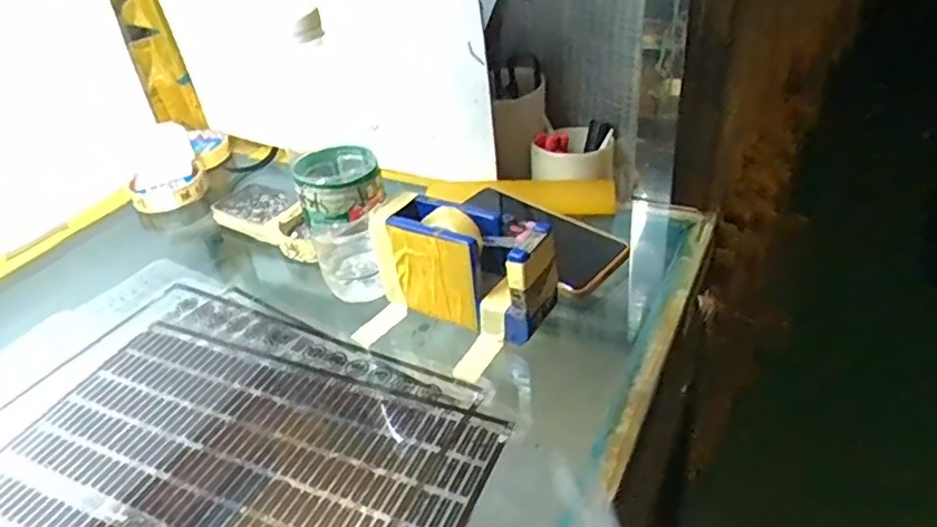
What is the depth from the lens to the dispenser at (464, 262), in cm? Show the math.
Edges: (371, 232), (557, 278)
Real size across the view ≈ 14.2 cm
Apparent size = √((557 - 371)² + (278 - 232)²) = 192 px
Focal length ≈ 650 px
Depth = focal length · real size / apparent size = 650 · 14.2 / 192 = 48.1 cm
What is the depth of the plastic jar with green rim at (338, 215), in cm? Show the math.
Edges: (328, 147), (372, 301)
Real size across the view ≈ 12.7 cm
Apparent size = √((372 - 328)² + (301 - 147)²) = 160 px
Depth = focal length · real size / apparent size = 650 · 12.7 / 160 = 51.6 cm
